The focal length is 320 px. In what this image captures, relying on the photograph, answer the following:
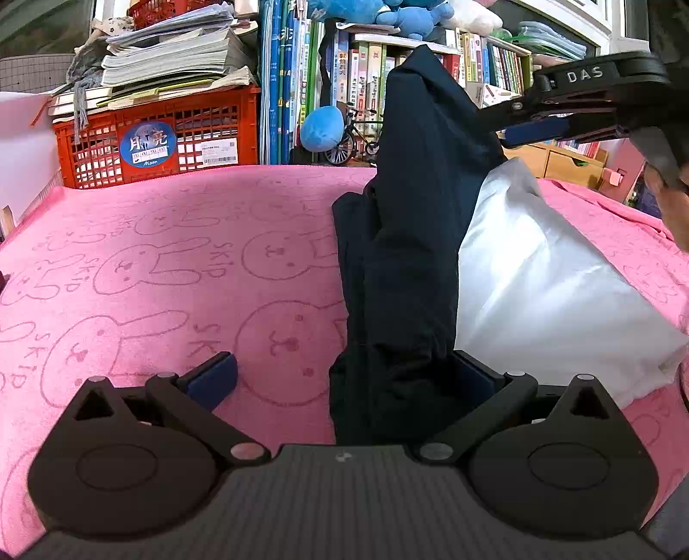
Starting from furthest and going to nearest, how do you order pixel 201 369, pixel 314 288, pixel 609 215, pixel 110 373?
pixel 609 215 > pixel 314 288 > pixel 110 373 > pixel 201 369

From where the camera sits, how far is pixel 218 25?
0.33 meters

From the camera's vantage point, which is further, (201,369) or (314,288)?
(314,288)

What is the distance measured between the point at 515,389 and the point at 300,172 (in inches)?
16.76

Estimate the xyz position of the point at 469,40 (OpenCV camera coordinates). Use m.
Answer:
(0.254, -0.483, 0.481)

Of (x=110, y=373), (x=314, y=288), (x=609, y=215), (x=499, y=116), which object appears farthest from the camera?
(x=609, y=215)

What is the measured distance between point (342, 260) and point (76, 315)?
20.2 cm

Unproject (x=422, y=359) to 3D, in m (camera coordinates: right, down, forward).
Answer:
(0.033, 0.033, 0.128)

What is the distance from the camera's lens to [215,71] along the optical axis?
329 mm

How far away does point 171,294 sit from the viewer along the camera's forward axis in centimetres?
19.5

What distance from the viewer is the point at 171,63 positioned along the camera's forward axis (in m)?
0.31

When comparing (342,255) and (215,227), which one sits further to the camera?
(215,227)

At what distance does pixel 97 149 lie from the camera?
1.255ft

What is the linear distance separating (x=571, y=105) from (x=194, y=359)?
251 mm

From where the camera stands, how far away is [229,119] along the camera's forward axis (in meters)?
0.42

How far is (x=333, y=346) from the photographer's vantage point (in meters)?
0.17

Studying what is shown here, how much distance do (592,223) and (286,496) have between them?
1.849 ft

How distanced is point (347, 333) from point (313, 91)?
1.433 feet

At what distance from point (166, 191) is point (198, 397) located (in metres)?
0.37

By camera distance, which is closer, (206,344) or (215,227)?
(206,344)

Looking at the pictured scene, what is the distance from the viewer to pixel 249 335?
17.0cm

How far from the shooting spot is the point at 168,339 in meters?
0.16

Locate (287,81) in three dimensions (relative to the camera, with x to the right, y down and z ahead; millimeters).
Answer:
(-86, -308, 427)
